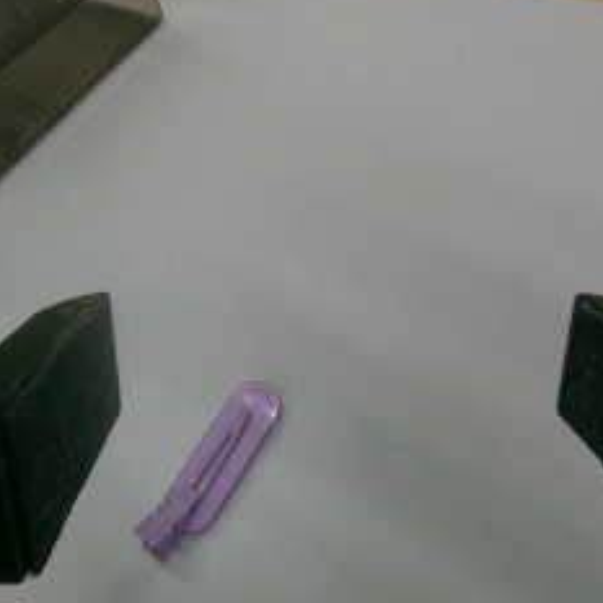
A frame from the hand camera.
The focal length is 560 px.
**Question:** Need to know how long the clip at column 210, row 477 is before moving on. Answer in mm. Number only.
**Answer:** 54

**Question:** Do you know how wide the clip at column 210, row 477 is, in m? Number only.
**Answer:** 0.014

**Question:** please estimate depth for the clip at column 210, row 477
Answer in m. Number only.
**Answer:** 0.152

